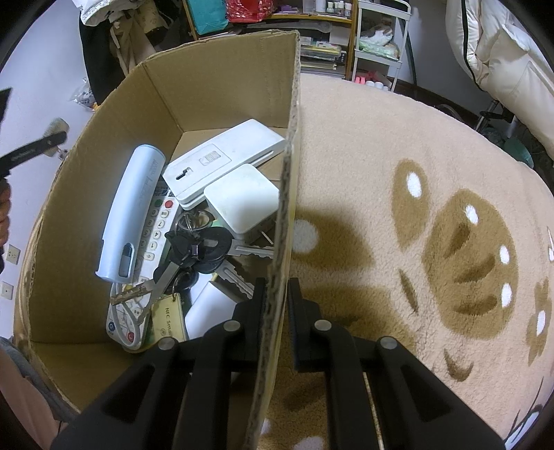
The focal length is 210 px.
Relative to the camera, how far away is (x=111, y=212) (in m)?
0.126

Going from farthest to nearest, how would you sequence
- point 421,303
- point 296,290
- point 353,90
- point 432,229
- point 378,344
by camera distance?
1. point 353,90
2. point 432,229
3. point 421,303
4. point 296,290
5. point 378,344

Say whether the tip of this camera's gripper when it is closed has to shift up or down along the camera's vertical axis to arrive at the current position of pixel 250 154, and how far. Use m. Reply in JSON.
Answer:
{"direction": "up", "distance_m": 0.100}

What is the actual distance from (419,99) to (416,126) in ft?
3.595

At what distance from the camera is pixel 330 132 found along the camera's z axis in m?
0.208

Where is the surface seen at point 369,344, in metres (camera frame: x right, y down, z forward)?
(0.037, 0.047, 0.072)

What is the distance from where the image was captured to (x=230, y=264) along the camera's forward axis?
14.9cm

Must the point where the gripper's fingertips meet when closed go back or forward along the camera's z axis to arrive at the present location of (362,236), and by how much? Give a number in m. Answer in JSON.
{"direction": "forward", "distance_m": 0.032}

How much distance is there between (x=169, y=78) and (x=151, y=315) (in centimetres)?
20.6

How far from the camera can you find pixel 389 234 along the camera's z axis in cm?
15.9

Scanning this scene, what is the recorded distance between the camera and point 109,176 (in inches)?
4.97

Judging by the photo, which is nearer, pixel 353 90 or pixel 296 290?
pixel 296 290

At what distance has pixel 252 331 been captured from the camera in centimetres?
8.0

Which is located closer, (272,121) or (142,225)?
(142,225)

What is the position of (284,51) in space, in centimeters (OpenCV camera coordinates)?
(0.5, -13.7, 12.1)

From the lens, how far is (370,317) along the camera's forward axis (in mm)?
137

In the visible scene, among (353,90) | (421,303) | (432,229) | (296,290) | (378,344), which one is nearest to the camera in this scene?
(378,344)

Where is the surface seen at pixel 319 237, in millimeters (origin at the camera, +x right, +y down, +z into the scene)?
(33, 7, 163)

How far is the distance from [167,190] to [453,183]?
291 millimetres

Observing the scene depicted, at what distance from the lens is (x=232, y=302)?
0.407 feet

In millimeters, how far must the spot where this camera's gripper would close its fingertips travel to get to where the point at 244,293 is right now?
27

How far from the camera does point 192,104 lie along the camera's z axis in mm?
180

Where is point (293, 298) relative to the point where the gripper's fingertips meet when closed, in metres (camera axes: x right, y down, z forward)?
(0.007, -0.004, -0.031)

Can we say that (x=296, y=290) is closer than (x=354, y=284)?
Yes

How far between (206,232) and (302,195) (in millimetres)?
85

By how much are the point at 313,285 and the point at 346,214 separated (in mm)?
64

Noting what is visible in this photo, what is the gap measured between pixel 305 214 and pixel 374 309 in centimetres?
9.3
